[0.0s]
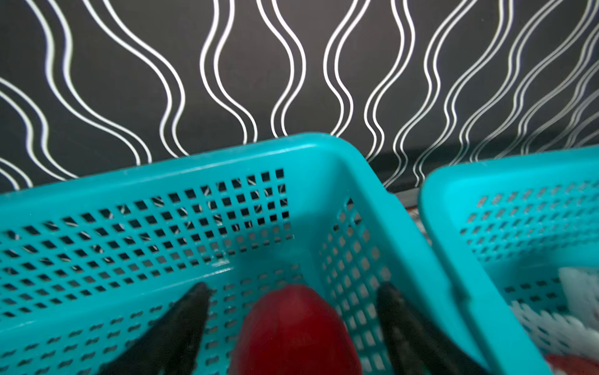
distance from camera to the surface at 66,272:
0.150 meters.
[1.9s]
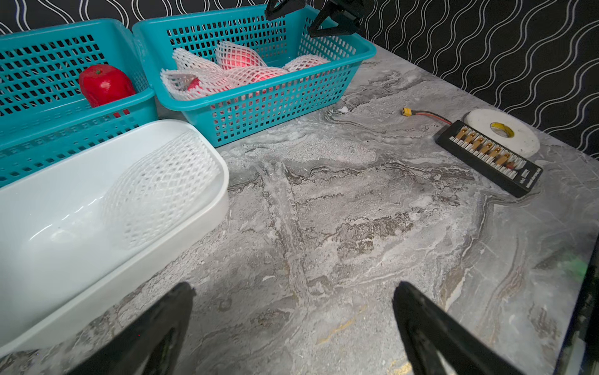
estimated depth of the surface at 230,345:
0.207 meters.
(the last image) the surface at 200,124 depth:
0.287 meters.
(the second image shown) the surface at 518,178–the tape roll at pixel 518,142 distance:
0.104 meters.
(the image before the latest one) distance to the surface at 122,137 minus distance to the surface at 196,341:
0.064 meters.
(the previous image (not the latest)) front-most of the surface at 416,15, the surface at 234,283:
The surface at 416,15.
